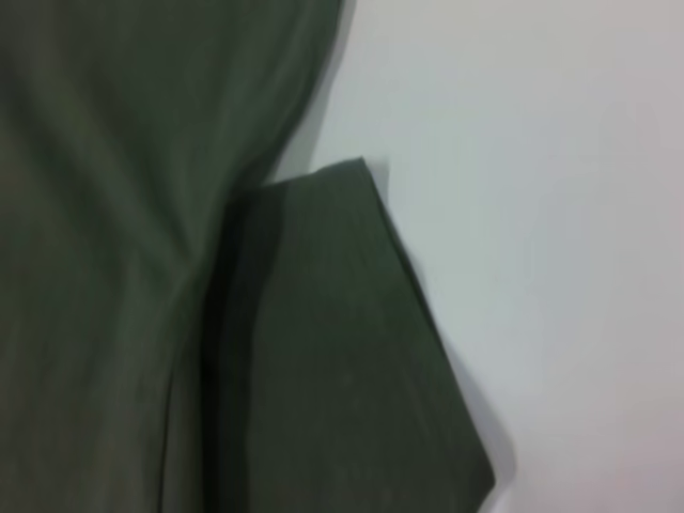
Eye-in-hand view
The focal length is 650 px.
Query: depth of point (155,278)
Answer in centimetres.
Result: Maybe 28.3 centimetres.
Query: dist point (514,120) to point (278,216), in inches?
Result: roughly 4.4 inches
